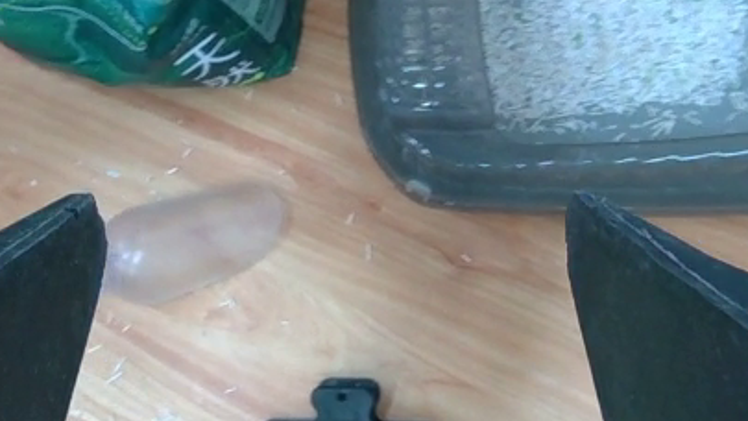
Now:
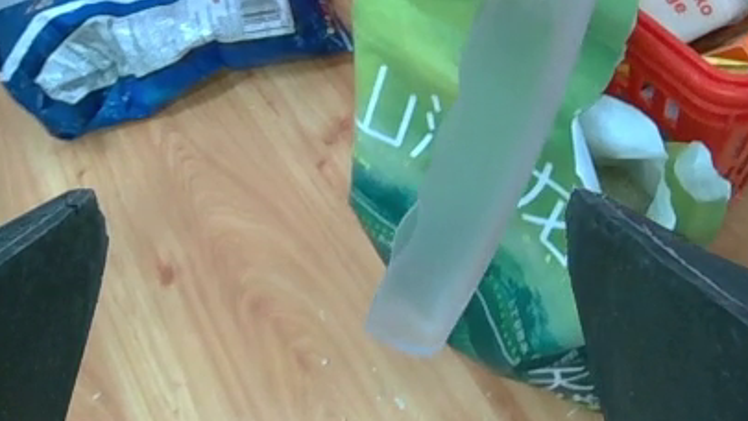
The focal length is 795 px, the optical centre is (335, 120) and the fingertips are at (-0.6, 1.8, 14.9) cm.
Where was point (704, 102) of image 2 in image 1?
out of view
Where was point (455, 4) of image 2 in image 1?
out of view
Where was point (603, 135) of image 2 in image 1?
out of view
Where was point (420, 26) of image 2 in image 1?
out of view
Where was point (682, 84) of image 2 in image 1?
out of view
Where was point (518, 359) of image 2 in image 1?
[142, 42]
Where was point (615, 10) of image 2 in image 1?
out of view
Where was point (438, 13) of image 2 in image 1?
out of view
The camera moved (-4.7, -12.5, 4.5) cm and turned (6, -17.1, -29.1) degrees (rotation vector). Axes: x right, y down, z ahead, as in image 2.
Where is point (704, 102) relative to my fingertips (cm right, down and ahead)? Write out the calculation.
Same point in image 1: out of view, so can't triangulate
Estimated depth ≈ 30.0 cm
Right of the camera = (x − centre x) × depth / focal length = (704 − 335) × 30.0 / 795 = 13.9 cm
Down from the camera = (y − centre y) × depth / focal length = (102 − 120) × 30.0 / 795 = -0.7 cm
Offset = (right, down, depth) − fingertips = (13.9, -0.7, 30.0) − (-0.6, 1.8, 14.9) = (14.5, -2.5, 15.1) cm
Would closing now pinch that exact spot? no
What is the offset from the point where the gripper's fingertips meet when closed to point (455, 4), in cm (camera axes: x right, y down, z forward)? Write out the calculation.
Same point in image 1: out of view, so can't triangulate
Estimated depth ≈ 34.9 cm
Right of the camera = (x − centre x) × depth / focal length = (455 − 335) × 34.9 / 795 = 5.3 cm
Down from the camera = (y − centre y) × depth / focal length = (4 − 120) × 34.9 / 795 = -5.1 cm
Offset = (right, down, depth) − fingertips = (5.3, -5.1, 34.9) − (-0.6, 1.8, 14.9) = (5.9, -6.9, 20.0) cm
Would closing now pinch that exact spot? no
